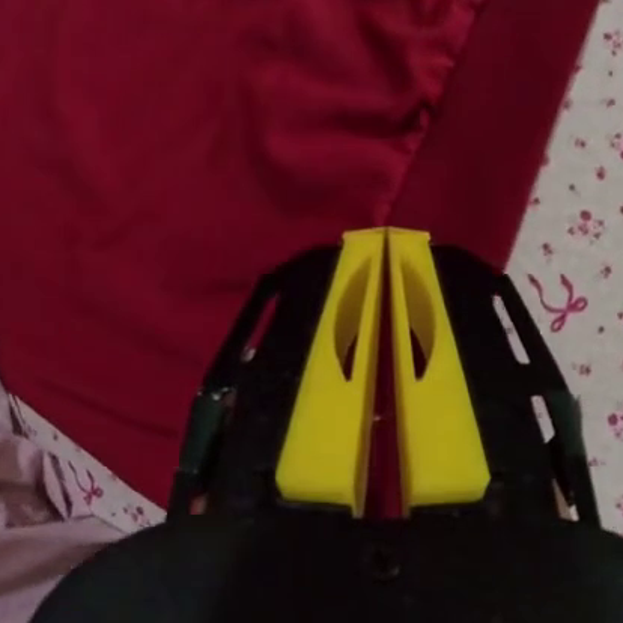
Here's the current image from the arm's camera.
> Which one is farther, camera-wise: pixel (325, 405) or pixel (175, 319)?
It's pixel (175, 319).
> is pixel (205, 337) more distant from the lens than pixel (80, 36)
no
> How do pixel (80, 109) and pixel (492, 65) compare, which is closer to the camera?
Pixel (492, 65), it seems.
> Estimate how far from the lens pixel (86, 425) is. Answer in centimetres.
Around 26.8 centimeters.
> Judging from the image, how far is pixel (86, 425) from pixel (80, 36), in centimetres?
Estimated: 29.9 centimeters.
